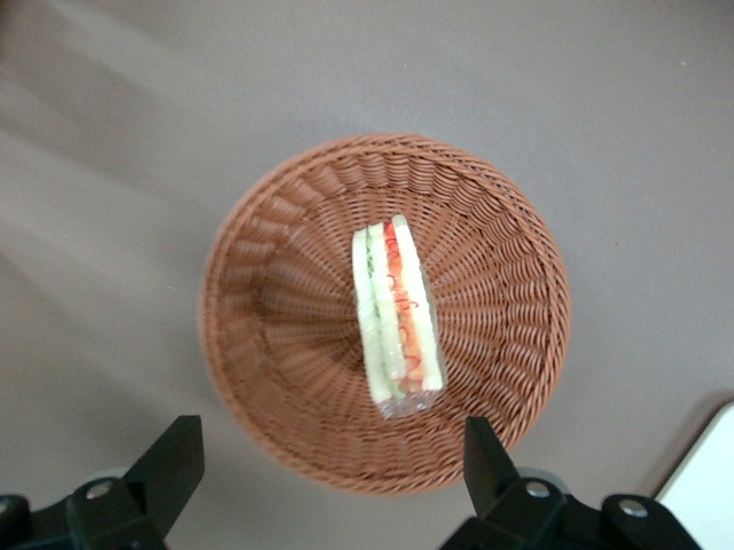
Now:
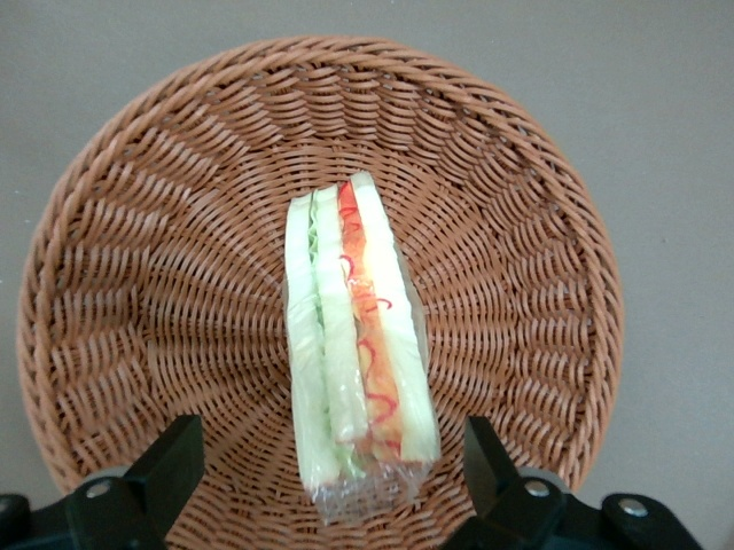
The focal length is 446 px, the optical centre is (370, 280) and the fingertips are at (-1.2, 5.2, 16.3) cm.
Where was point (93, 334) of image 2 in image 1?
[235, 320]
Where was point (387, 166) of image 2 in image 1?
[415, 205]
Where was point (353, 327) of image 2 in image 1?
[396, 319]
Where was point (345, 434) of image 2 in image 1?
[393, 376]
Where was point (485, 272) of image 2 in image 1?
[484, 273]
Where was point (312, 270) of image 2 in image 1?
[371, 284]
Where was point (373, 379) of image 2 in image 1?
[407, 348]
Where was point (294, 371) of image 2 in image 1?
[364, 344]
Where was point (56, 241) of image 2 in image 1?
[218, 267]
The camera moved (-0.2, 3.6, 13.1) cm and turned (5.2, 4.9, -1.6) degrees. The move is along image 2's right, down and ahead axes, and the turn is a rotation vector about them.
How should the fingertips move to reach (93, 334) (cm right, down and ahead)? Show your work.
Same point in image 1: (235, 320)
Lens distortion: small
Corrected for the turn = (235, 320) rotated by (-5.2, -4.9, 1.6) degrees = (188, 359)
Parallax in x = 188 − 93 = 95 px
Pixels from centre = 188 − 370 = -182 px
Depth = (focal length × move right − pixels from centre × move ahead) / parallax = (446 × (-0.2) − (-182) × 13.1) / 95 = (-89.2 − (-2384.2)) / 95 = 2295 / 95 = 24.2 cm
Right of the camera = (x − centre x) × depth / focal length = (93 − 370) × 24.2 / 446 = -15.0 cm
Down from the camera = (y − centre y) × depth / focal length = (334 − 280) × 24.2 / 446 = 2.9 cm
Offset = (right, down, depth) − fingertips = (-15.0, 2.9, 24.2) − (-1.2, 5.2, 16.3) = (-13.8, -2.3, 7.9) cm
Between the fingers? no
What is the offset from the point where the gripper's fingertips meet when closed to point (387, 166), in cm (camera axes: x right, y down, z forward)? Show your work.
Same point in image 1: (415, 205)
Lens distortion: small
Corrected for the turn = (415, 205) rotated by (-5.2, -4.9, 1.6) degrees = (378, 247)
Parallax in y = 247 − 166 = 81 px
Pixels from centre = 247 − 280 = -33 px
Depth = (focal length × move down − pixels from centre × move ahead) / parallax = (446 × 3.6 − (-33) × 13.1) / 81 = (1605.6 − (-432.3)) / 81 = 2037.9 / 81 = 25.2 cm
Right of the camera = (x − centre x) × depth / focal length = (387 − 370) × 25.2 / 446 = 1.0 cm
Down from the camera = (y − centre y) × depth / focal length = (166 − 280) × 25.2 / 446 = -6.4 cm
Offset = (right, down, depth) − fingertips = (1.0, -6.4, 25.2) − (-1.2, 5.2, 16.3) = (2.2, -11.6, 8.9) cm
Between the fingers? no
